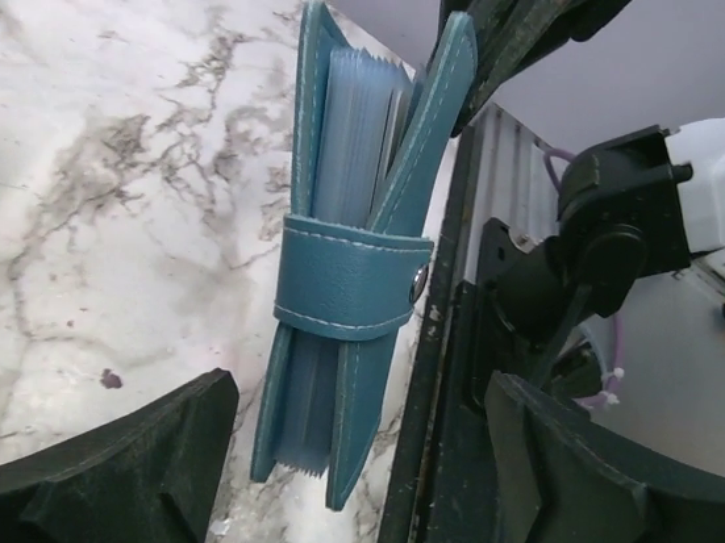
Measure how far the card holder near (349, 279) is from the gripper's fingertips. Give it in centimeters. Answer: 5.7 cm
